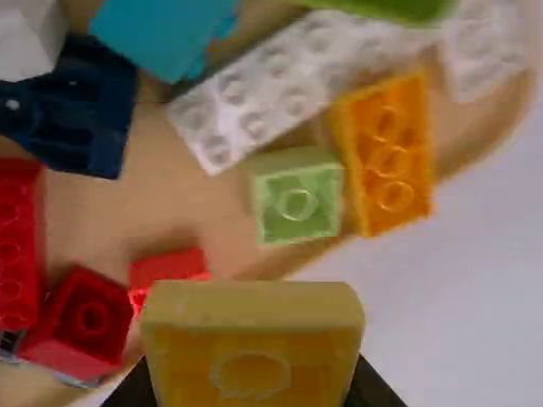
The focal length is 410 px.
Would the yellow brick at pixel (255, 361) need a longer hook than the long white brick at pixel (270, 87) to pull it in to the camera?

no

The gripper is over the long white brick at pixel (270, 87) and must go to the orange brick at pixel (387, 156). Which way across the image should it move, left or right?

right

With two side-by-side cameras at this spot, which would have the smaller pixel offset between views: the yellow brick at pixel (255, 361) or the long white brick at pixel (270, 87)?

the long white brick

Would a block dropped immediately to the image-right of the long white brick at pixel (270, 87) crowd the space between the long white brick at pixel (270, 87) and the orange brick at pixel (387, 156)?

yes

